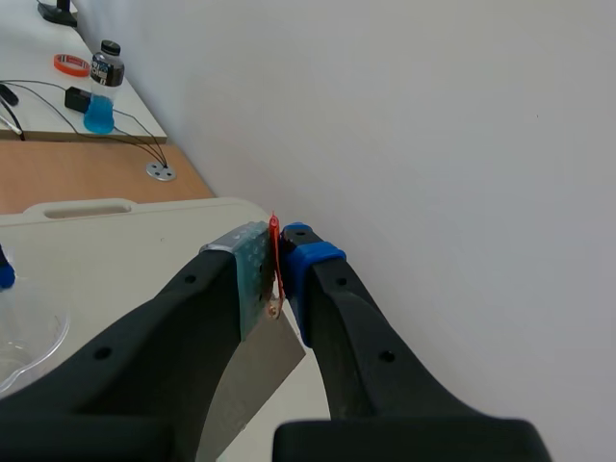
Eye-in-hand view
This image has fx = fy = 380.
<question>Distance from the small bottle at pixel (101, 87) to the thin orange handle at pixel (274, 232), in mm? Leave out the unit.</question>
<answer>960</answer>
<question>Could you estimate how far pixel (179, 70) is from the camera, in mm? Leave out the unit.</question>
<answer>1004</answer>
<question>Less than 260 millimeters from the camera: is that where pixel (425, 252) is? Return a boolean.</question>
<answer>False</answer>
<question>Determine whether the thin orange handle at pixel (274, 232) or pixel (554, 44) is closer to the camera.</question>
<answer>thin orange handle at pixel (274, 232)</answer>
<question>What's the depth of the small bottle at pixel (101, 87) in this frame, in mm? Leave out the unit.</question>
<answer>880</answer>
